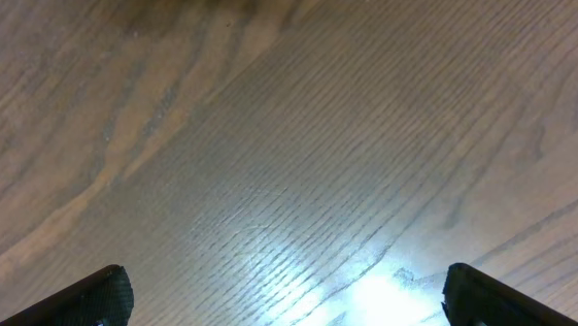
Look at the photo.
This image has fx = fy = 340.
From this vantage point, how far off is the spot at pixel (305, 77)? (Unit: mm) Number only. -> 216
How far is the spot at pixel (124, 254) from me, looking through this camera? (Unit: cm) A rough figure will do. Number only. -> 23
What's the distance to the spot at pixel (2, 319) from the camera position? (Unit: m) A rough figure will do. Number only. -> 0.24
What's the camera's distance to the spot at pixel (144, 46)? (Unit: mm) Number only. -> 207
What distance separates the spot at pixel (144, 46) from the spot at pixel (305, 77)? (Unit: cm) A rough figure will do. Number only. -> 10
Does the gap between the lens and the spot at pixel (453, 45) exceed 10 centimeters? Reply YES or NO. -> YES
